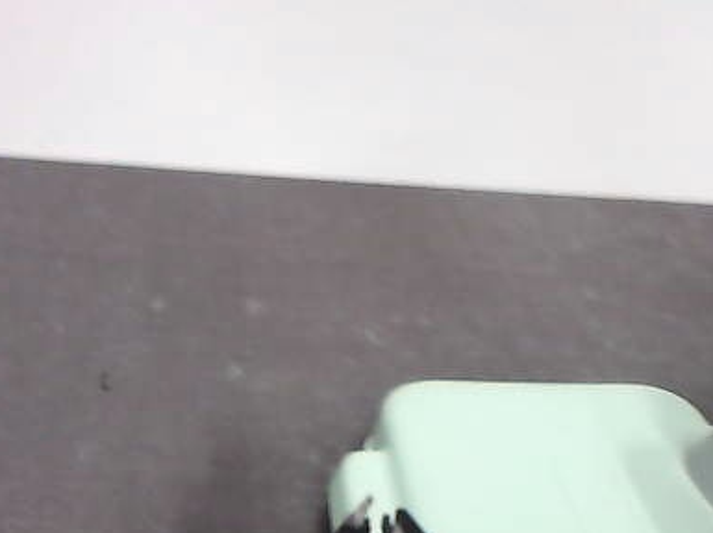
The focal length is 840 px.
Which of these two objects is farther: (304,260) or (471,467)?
(304,260)

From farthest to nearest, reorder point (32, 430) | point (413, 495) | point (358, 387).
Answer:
point (358, 387) > point (32, 430) > point (413, 495)

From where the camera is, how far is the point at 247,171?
2.433 feet

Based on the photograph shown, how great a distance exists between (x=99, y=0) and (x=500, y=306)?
374 millimetres

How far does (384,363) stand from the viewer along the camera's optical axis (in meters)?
0.546

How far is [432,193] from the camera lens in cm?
76.4

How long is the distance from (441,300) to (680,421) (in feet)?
0.804

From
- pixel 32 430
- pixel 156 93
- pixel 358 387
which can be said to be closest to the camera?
pixel 32 430

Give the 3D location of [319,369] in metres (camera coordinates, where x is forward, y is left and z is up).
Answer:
(0.533, 0.024, -0.066)

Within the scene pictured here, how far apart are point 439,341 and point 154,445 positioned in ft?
0.696

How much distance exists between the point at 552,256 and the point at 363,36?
236 mm

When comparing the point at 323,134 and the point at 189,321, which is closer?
the point at 189,321

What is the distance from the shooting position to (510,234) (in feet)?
2.368

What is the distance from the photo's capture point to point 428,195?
29.91 inches

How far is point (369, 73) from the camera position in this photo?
0.711 meters

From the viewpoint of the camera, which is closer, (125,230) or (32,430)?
(32,430)

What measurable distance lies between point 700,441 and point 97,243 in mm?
426

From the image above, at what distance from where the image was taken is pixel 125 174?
0.704 metres

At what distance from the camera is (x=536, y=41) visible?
718 mm

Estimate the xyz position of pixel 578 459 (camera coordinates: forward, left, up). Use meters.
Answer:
(0.366, -0.099, -0.086)

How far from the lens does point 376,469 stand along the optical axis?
35.6 cm

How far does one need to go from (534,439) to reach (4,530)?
0.830 feet

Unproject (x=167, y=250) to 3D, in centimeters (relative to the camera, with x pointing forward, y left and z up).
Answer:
(62.0, 13.7, 1.1)
